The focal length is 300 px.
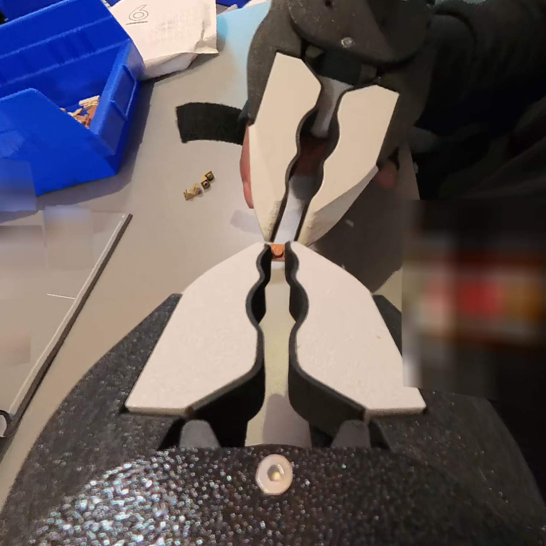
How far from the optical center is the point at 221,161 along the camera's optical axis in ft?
1.00

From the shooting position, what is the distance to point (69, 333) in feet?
0.81

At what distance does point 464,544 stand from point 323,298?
0.06 m

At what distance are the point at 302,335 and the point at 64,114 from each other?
1.023ft

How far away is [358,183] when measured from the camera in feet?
0.47

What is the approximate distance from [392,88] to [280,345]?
15.9cm

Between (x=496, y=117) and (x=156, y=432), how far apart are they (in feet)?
1.05

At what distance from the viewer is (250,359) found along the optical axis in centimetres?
7.4

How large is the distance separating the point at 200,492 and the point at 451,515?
38mm

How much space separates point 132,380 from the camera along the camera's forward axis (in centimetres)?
6.9

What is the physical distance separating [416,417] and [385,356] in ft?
0.05

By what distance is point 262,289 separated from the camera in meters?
0.10

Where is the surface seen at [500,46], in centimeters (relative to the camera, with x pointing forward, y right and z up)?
(22.6, 17.7, 17.4)

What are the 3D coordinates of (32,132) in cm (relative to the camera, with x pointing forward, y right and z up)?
(28.2, -22.3, 13.0)

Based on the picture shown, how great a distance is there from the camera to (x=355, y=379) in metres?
0.07

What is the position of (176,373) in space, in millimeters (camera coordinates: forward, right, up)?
(70, -22, -23)

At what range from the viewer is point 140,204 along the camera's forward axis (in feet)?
1.00

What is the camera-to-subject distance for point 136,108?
407 mm
